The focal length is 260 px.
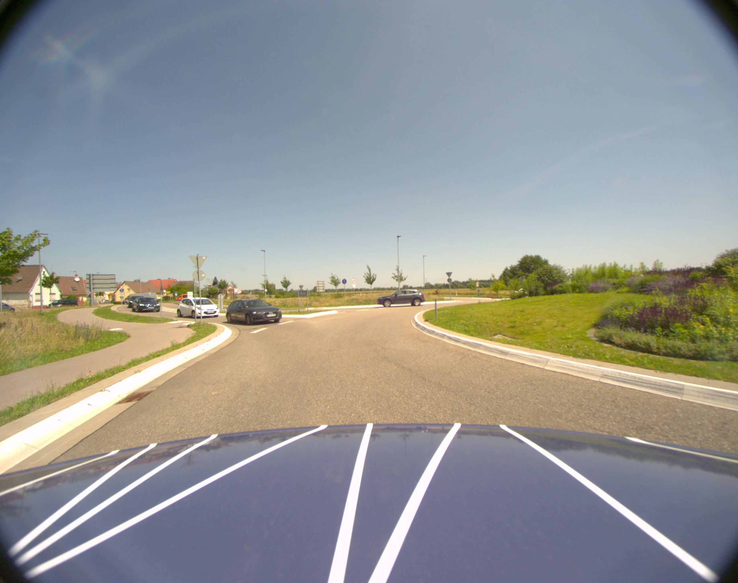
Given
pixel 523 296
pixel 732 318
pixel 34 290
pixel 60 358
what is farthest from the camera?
pixel 34 290

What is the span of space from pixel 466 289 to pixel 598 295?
6836 cm

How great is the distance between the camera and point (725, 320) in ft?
14.7

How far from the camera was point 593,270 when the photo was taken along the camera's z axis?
1460 centimetres

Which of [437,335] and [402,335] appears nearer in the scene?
[437,335]

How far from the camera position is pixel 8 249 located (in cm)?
1319

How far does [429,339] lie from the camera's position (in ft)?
27.7

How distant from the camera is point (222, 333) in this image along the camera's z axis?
1112 cm

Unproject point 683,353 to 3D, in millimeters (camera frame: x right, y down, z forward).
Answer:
(5235, 987, 4331)

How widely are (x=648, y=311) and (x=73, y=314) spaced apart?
140 feet

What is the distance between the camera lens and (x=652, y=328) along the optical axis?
518 centimetres

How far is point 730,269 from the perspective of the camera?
7.37 metres

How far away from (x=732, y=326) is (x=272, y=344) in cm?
1070

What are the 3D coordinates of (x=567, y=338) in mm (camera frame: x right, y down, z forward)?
(5103, 1151, 6702)

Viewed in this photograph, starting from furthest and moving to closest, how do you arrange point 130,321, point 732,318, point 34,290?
1. point 34,290
2. point 130,321
3. point 732,318

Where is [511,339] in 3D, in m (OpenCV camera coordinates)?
(4.42, 1.40, 8.13)

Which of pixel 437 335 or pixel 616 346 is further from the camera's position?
pixel 437 335

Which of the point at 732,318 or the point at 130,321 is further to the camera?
the point at 130,321

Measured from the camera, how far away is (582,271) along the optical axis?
14505mm

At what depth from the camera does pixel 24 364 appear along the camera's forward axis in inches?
281

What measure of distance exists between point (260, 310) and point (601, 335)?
46.3 ft

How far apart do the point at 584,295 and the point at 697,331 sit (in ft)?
29.2

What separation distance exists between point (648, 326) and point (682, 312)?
27.3 inches
